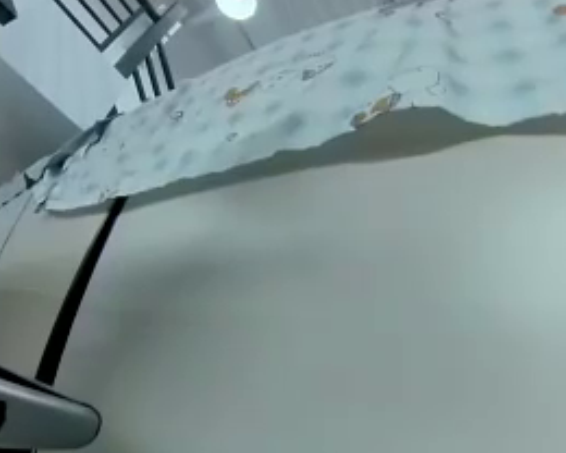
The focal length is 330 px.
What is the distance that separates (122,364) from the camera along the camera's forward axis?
1.252 ft

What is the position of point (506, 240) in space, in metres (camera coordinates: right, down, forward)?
(0.170, 0.005, 0.219)

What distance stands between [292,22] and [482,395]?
330.3 centimetres

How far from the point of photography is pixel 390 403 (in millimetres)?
201

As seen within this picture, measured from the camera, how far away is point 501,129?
27.7 centimetres

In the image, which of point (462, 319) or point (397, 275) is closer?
point (462, 319)

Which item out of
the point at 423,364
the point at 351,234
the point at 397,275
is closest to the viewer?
the point at 423,364

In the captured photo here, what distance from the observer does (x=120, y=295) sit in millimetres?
461

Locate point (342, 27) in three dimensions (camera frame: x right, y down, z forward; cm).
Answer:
(9.7, -36.4, 56.5)

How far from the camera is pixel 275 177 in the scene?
412 millimetres

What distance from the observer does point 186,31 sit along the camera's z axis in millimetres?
3183

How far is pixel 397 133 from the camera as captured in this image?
0.342 meters

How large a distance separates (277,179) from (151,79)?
2610mm

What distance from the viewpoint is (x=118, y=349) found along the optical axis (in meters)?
0.401

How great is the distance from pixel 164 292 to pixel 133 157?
1.197 ft

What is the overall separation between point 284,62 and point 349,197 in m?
0.373

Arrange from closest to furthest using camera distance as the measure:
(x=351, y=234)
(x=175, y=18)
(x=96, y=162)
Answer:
(x=351, y=234) < (x=96, y=162) < (x=175, y=18)

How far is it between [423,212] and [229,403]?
9.81 inches

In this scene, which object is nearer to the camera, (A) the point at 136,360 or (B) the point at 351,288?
(B) the point at 351,288

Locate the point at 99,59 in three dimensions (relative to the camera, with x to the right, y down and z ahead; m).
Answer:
(-1.136, -1.048, 1.909)

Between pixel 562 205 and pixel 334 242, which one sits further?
pixel 334 242

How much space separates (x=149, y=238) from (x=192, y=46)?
3.412m

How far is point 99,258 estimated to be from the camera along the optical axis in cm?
55.7
